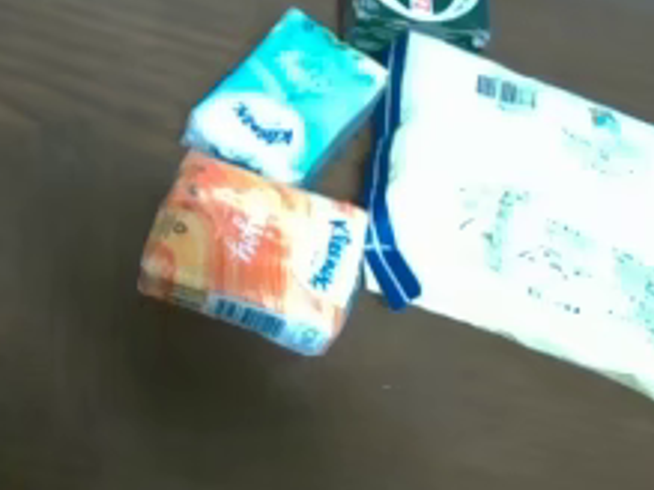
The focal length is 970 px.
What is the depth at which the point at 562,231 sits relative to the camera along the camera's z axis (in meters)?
0.37

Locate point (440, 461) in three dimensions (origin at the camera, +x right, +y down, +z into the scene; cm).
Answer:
(4.0, 7.9, 35.7)

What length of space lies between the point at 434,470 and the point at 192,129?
15.5 cm

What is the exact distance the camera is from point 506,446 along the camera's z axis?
368 millimetres

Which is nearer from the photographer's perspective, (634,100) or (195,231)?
(195,231)

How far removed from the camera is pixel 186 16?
42.5cm

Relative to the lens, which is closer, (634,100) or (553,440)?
(553,440)

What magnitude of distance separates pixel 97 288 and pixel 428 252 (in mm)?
122

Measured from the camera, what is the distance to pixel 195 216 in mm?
343

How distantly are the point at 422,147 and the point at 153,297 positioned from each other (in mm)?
116

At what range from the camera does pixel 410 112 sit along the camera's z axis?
0.38 meters

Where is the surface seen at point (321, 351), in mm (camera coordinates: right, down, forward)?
(-3, 39, 354)

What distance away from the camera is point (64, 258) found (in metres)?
0.35

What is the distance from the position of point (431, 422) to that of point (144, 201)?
0.14 meters

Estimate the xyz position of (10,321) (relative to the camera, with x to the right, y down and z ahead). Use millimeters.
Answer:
(-113, 27, 334)

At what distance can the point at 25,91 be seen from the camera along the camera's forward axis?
383 mm

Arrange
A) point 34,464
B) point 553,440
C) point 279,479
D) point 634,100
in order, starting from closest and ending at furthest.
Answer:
point 34,464 → point 279,479 → point 553,440 → point 634,100

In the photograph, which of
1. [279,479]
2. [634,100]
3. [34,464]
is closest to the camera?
[34,464]

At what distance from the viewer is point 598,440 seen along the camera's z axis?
1.250ft

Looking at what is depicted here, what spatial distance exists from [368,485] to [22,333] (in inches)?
5.28

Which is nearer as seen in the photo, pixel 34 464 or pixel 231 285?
pixel 34 464

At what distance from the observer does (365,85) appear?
1.286ft

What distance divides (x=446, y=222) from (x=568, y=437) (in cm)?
9.6
